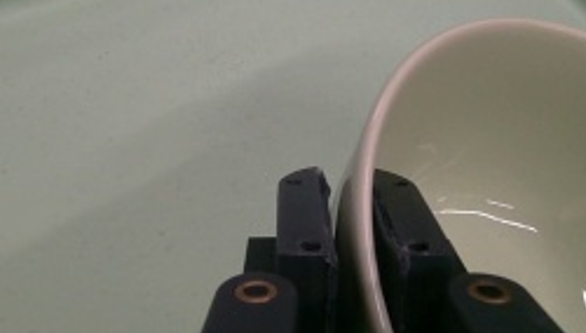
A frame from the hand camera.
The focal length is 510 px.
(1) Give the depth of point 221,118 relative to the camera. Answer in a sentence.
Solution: Seen from the camera, point 221,118 lies at a depth of 15.9 cm.
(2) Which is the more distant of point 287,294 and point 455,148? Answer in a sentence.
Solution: Comparing how far point 287,294 and point 455,148 are from the camera, the farther is point 455,148.
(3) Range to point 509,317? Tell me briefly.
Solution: The camera is separated from point 509,317 by 6.3 cm.
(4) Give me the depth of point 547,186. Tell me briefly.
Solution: The depth of point 547,186 is 14.3 cm.
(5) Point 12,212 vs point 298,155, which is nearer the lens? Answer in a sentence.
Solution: When point 12,212 and point 298,155 are compared by distance to the camera, the closer is point 12,212.
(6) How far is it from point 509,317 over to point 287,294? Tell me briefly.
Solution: distance from point 509,317 to point 287,294 is roughly 2.9 cm
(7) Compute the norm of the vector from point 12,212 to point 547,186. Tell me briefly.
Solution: The distance of point 12,212 from point 547,186 is about 14.1 cm.
